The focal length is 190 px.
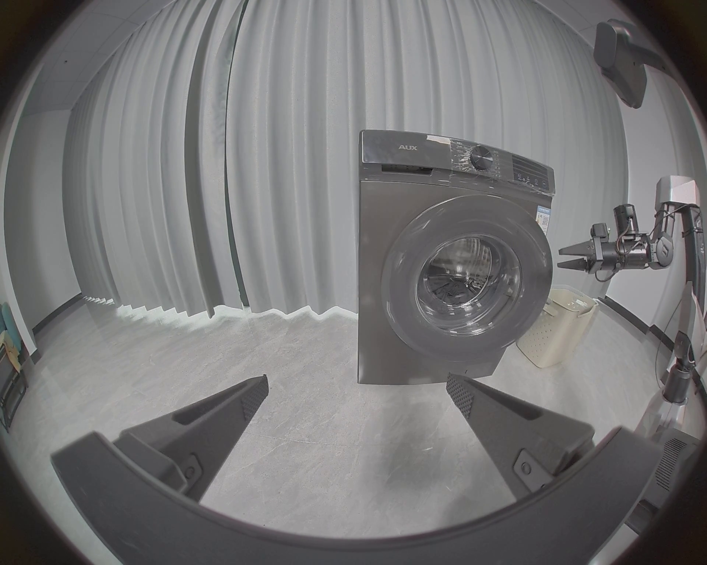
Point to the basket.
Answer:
(559, 330)

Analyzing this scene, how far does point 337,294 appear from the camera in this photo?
115.7cm

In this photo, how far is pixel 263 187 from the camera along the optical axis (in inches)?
34.35

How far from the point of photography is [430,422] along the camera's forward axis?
55.3cm

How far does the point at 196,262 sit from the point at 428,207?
114.1 cm

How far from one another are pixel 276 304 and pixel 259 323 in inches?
6.44

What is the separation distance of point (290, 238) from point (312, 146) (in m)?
0.497

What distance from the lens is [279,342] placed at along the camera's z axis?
0.957 metres

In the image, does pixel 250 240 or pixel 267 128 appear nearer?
pixel 267 128

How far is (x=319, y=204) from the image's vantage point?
93.9 cm

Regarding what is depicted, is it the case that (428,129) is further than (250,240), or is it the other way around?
(250,240)

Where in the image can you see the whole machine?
(442,257)

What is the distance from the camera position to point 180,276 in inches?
34.87

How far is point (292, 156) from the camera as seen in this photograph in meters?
0.834

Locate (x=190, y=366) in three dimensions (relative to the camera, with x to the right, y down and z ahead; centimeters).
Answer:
(-80.7, 42.0, 73.2)

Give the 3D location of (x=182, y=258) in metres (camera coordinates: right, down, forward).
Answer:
(-0.955, -0.135, 0.857)

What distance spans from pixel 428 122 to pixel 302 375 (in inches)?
52.01

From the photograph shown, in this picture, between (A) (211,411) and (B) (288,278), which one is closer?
(A) (211,411)

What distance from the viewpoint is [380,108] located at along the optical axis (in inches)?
28.42
